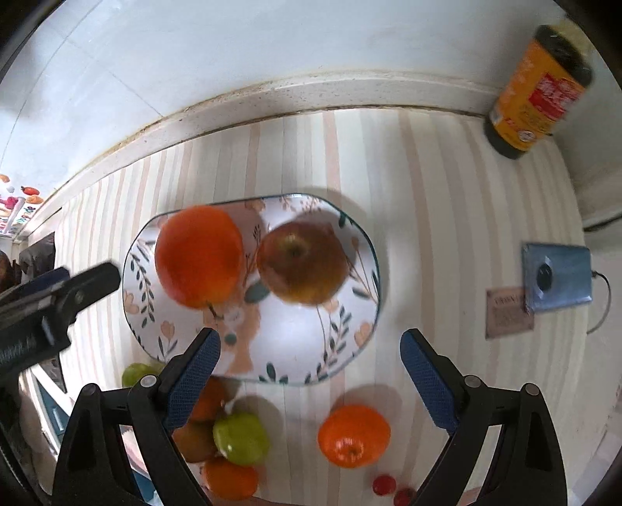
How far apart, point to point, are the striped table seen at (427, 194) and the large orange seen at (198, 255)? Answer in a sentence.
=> The distance separating the striped table seen at (427, 194) and the large orange seen at (198, 255) is roughly 20 centimeters.
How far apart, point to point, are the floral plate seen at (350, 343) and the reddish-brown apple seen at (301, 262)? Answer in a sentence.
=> The distance separating the floral plate seen at (350, 343) and the reddish-brown apple seen at (301, 262) is roughly 8 centimeters.
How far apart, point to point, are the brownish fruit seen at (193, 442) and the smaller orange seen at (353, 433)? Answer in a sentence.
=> The distance separating the brownish fruit seen at (193, 442) and the smaller orange seen at (353, 433) is roughly 15 centimeters.
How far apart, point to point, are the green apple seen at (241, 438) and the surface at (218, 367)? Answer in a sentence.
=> The distance separating the green apple seen at (241, 438) and the surface at (218, 367) is roughly 7 centimeters.
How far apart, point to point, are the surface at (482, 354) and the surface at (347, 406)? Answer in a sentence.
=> The distance separating the surface at (482, 354) and the surface at (347, 406) is roughly 14 centimeters.
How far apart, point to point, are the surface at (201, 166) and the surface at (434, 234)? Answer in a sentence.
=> The distance separating the surface at (201, 166) and the surface at (434, 234) is roughly 26 centimeters.
